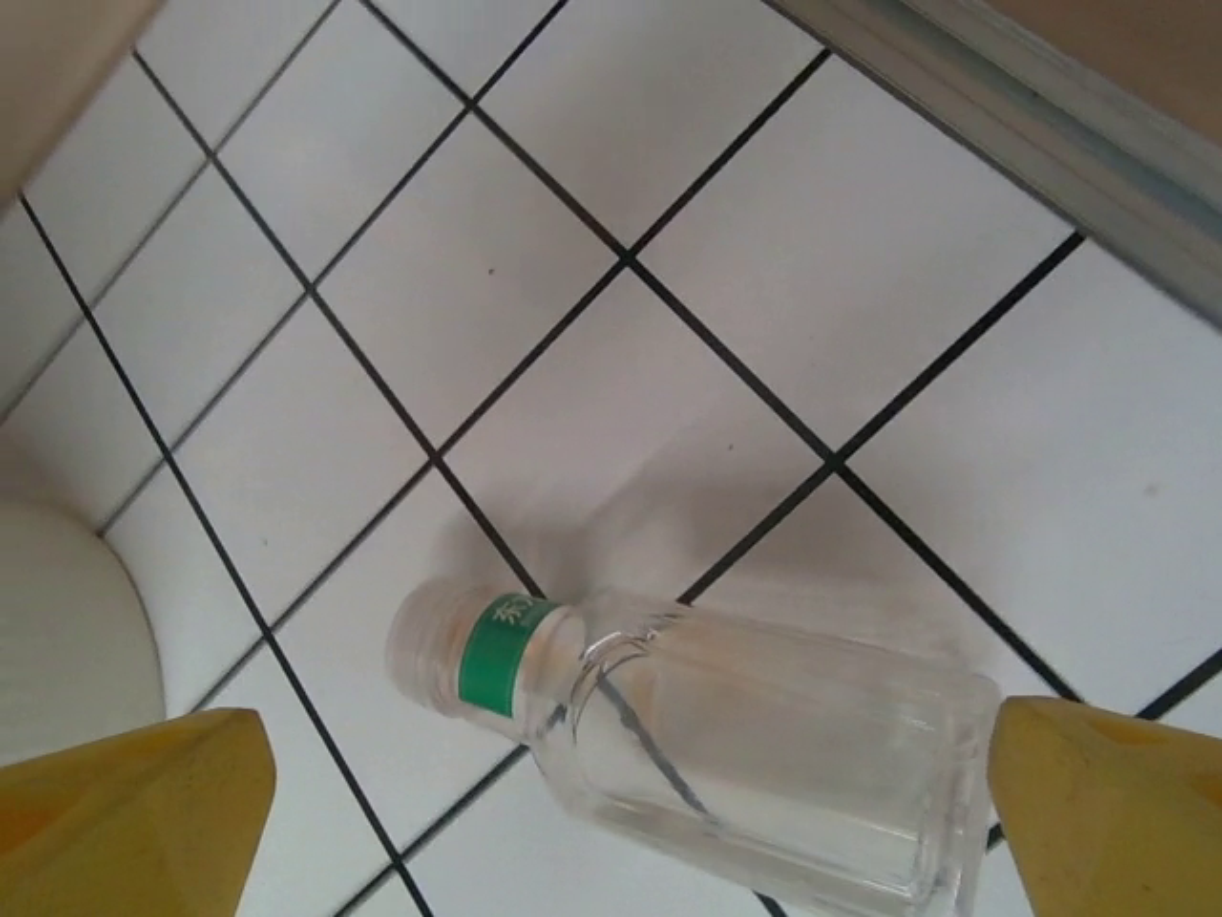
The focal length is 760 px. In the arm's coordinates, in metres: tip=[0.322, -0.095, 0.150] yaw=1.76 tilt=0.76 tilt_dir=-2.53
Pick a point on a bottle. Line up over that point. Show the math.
Bottle: pixel (804, 765)
Where the gripper would land: (758, 695)
Error right in the image ~ 0.009 m
Error up in the image ~ -0.015 m
Image right, in the arm's axes = (cos(yaw), sin(yaw)) = (cos(1.76), sin(1.76)) = (-0.188, 0.982)
Image up, in the arm's axes = (-sin(yaw), cos(yaw)) = (-0.982, -0.188)
Move = error right * image right + error up * image up = 0.009 * (-0.188, 0.982) + (-0.015) * (-0.982, -0.188) = (0.013, 0.012) m
Goal = tip + move = (0.322, -0.095) + (0.013, 0.012) = (0.335, -0.083) m
Distance to move = sqrt(0.013**2 + 0.012**2) = 0.018 m
Lined up before the move (within 0.02 m)? 0.018 < 0.02, so yes
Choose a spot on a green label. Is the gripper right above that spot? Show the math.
Green label: pixel (503, 631)
Where the gripper would land: (758, 695)
Error right in the image ~ -0.073 m
Error up in the image ~ 0.015 m
Image right, in the arm's axes = (cos(yaw), sin(yaw)) = (cos(1.76), sin(1.76)) = (-0.188, 0.982)
Image up, in the arm's axes = (-sin(yaw), cos(yaw)) = (-0.982, -0.188)
Move = error right * image right + error up * image up = -0.073 * (-0.188, 0.982) + 0.015 * (-0.982, -0.188) = (-0.001, -0.075) m
Goal = tip + move = (0.322, -0.095) + (-0.001, -0.075) = (0.321, -0.170) m
Distance to move = sqrt((-0.001)**2 + (-0.075)**2) = 0.075 m
Lined up (within 0.02 m)? 0.075 >= 0.02, so no
